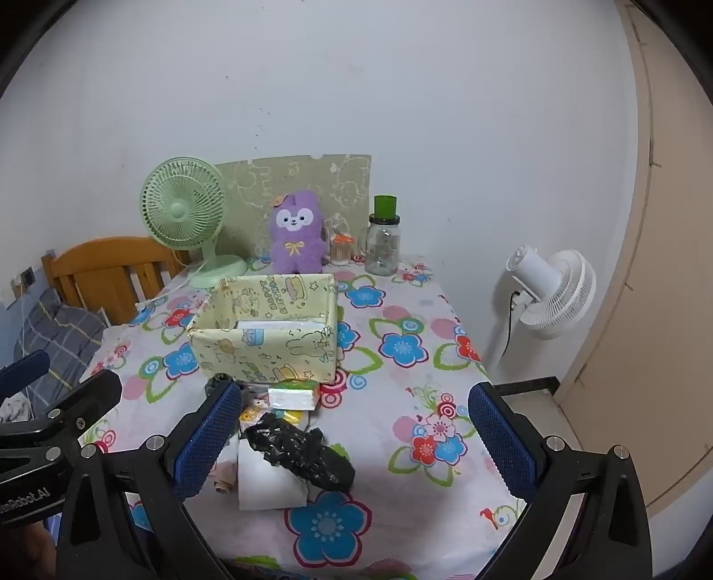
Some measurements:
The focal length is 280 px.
depth of the white standing fan at [551, 290]
Round it. Reply in plain English. Estimated at 0.62 metres.
depth of the spot at [542, 283]
Round it. Reply in plain English. Estimated at 0.63 metres.
depth of the spot at [471, 191]
Round it. Reply in plain English. Estimated at 0.69 metres.
depth of the spot at [580, 378]
Round it. Reply in plain English. Estimated at 0.96 metres.
depth of the spot at [426, 94]
Round it. Reply in plain English. Estimated at 0.54 metres.
depth of the spot at [224, 201]
Round it. Reply in plain English. Estimated at 0.51 metres.
